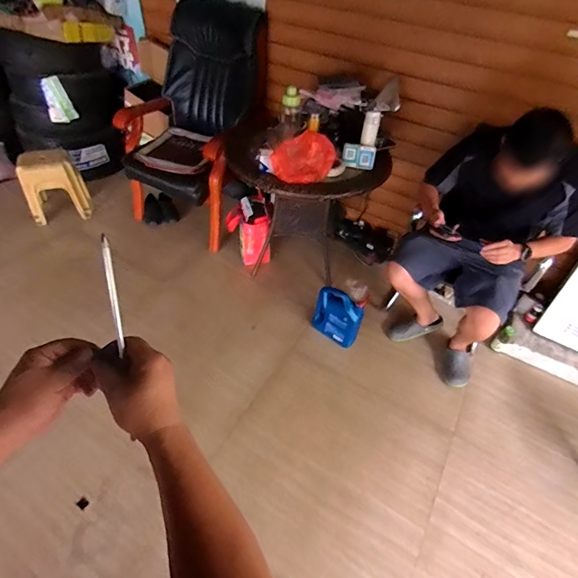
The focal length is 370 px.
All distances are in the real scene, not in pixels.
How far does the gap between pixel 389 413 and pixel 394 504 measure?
1.272 feet

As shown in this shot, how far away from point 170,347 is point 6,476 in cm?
74.1

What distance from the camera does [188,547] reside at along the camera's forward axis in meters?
0.34

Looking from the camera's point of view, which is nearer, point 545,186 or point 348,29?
point 545,186

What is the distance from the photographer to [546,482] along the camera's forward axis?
1583 millimetres

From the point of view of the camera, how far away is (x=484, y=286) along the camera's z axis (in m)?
1.51

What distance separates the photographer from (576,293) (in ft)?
5.97

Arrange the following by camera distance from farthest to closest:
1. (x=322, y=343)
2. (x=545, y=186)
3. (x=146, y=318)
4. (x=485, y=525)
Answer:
(x=322, y=343) → (x=146, y=318) → (x=485, y=525) → (x=545, y=186)

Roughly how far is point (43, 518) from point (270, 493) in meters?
0.81

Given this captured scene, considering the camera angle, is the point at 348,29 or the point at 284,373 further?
the point at 348,29

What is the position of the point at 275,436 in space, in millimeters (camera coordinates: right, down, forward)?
(-59, 637, 1616)

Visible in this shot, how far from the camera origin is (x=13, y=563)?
3.971 feet

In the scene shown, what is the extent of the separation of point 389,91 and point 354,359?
4.590 ft

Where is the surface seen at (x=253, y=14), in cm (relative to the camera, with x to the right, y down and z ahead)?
(-21.5, -166.6, 226.6)

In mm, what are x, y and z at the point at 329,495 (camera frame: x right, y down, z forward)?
(159, 812, 1466)

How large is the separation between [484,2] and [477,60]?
0.26m

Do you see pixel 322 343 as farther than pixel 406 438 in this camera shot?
Yes

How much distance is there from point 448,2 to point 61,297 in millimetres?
2741

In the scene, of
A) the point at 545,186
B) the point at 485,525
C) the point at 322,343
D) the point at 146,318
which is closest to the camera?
the point at 545,186

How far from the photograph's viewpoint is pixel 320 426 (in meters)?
1.64

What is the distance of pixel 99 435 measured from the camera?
1483 millimetres

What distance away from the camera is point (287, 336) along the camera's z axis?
1988 mm

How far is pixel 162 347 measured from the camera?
1780 mm
